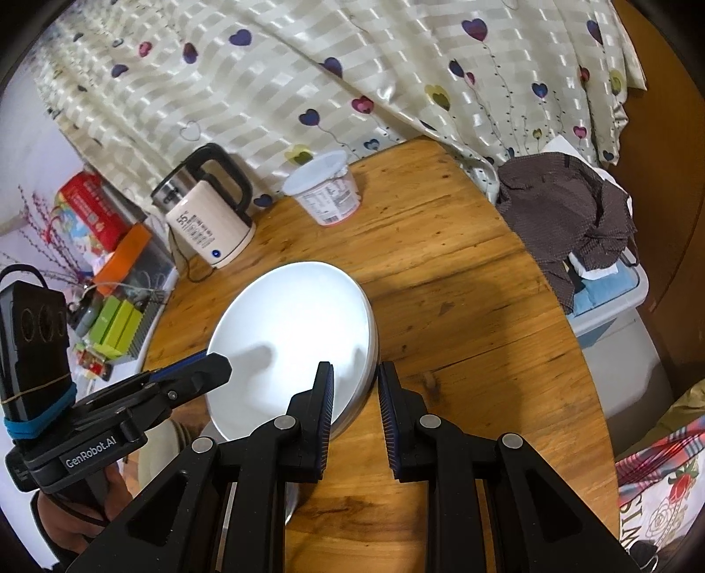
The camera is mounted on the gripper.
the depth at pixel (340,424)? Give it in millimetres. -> About 114 mm from the camera.
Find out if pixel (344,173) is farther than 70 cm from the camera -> No.
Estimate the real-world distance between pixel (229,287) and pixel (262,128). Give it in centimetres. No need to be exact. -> Looks like 39 cm.
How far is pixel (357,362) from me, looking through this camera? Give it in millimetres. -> I'd say 137 mm.
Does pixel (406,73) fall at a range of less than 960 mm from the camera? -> Yes.
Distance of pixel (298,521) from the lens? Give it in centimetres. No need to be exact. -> Somewhere near 18 cm.
